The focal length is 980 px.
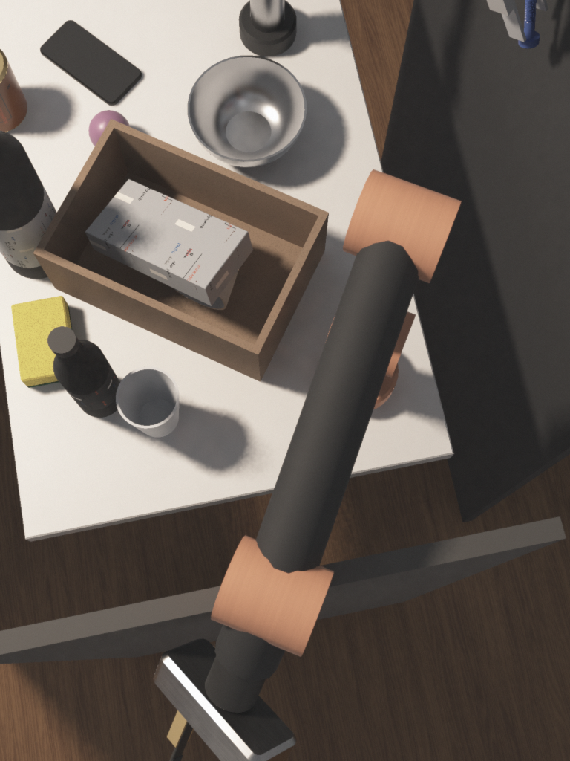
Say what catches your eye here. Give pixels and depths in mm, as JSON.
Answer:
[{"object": "bowl", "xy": [246, 110], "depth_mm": 1358}, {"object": "cup", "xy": [149, 400], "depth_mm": 1247}]

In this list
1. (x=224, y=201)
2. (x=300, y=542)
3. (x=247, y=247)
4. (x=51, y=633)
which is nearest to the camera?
(x=300, y=542)

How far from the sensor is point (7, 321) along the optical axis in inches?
50.38

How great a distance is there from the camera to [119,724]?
1.985 meters

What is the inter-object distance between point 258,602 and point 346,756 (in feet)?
4.347

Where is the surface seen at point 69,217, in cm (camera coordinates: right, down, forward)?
(-26.7, -20.1, 120.9)

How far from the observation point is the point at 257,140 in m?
1.347

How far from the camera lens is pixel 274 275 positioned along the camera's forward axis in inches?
50.98

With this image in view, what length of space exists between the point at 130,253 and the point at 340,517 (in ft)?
3.495

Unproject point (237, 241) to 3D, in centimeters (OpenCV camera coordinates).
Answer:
(-5.7, -16.6, 116.7)

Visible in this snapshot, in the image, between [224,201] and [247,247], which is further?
[224,201]

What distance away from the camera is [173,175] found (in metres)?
1.275

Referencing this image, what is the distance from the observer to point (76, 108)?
136.3cm

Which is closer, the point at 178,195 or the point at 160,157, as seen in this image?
the point at 160,157

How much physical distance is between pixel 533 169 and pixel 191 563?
116.9cm

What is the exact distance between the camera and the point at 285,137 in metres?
1.335

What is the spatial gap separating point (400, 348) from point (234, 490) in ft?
1.003

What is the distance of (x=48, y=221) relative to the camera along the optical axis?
3.908 ft
